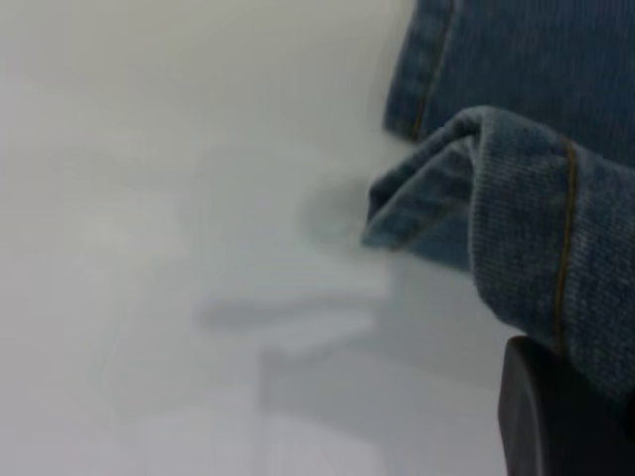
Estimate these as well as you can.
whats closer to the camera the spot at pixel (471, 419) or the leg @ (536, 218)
the leg @ (536, 218)

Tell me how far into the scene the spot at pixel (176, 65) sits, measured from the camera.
around 246 mm

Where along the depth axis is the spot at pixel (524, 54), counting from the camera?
around 239 mm

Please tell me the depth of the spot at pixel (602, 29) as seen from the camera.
around 240 mm

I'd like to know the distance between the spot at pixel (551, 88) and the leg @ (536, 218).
around 149 mm

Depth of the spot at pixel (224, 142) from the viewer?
around 243 mm

